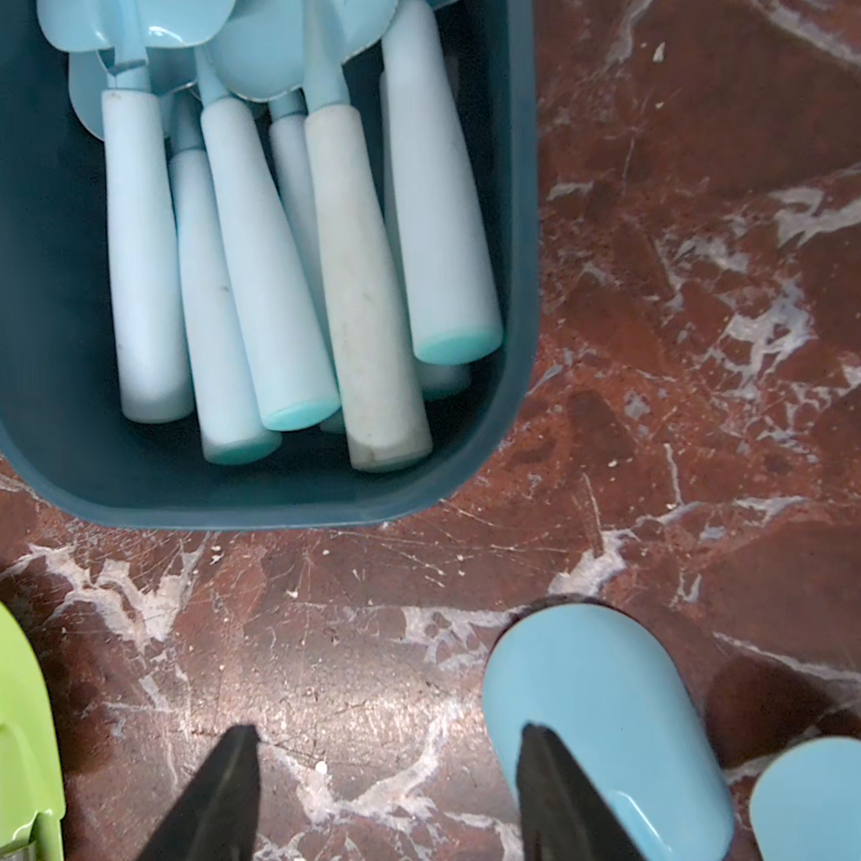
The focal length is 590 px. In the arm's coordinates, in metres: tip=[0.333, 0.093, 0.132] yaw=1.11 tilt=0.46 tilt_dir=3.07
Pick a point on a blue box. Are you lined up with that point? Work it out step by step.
Blue box: at (3, 296)
Going straight down, the gripper lands at: (454, 544)
Gap right in the image ≈ -0.138 m
Gap up in the image ≈ 0.081 m
Image right, in the arm's axes = (cos(yaw), sin(yaw)) = (cos(1.11), sin(1.11)) = (0.445, 0.896)
Image up, in the arm's axes = (-sin(yaw), cos(yaw)) = (-0.896, 0.445)
Move = gap right × image right + gap up × image up = -0.138 × (0.445, 0.896) + 0.081 × (-0.896, 0.445) = (-0.134, -0.088) m
Target = tip + move = (0.333, 0.093) + (-0.134, -0.088) = (0.199, 0.005) m
Length of the move = √((-0.134)² + (-0.088)²) = 0.160 m
Lined up (within 0.02 m)? 0.160 ≥ 0.02, so no
